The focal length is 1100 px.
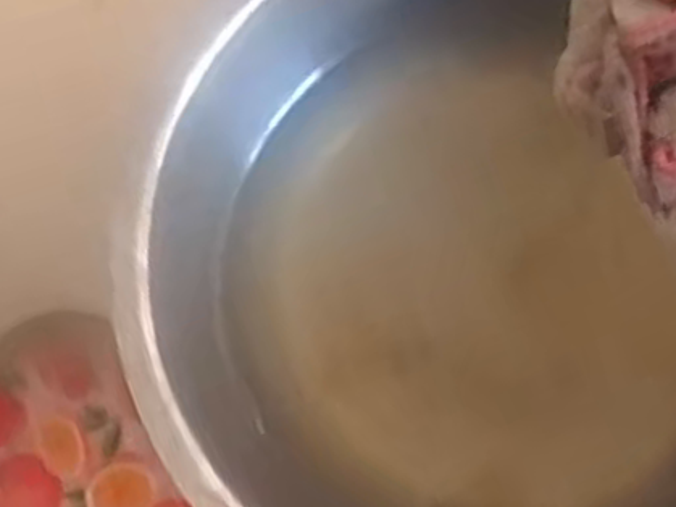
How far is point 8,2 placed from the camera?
2.439ft

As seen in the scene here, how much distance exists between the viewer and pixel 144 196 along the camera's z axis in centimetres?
54.1

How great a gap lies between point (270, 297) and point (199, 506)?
15.9 cm

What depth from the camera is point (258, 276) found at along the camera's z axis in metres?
0.631

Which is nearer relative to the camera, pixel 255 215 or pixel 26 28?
pixel 255 215

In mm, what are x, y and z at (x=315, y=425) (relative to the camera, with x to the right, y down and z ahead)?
(-12, 95, 622)

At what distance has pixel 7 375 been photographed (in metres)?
0.660

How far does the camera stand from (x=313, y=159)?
2.128 feet

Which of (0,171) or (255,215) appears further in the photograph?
(0,171)

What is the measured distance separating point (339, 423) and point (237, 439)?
65mm

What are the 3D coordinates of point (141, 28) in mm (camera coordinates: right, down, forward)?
(-125, -144, 715)

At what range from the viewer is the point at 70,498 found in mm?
648

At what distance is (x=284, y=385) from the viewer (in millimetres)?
622

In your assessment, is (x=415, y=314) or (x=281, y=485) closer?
(x=281, y=485)

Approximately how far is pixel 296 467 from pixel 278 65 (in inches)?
8.51

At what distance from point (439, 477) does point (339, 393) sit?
76mm

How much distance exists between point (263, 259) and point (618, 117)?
291mm

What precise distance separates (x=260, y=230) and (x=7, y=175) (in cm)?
17.7

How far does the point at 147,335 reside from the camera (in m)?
0.523

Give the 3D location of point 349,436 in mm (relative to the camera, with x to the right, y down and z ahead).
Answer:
(7, 103, 629)

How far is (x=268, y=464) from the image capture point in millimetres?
595
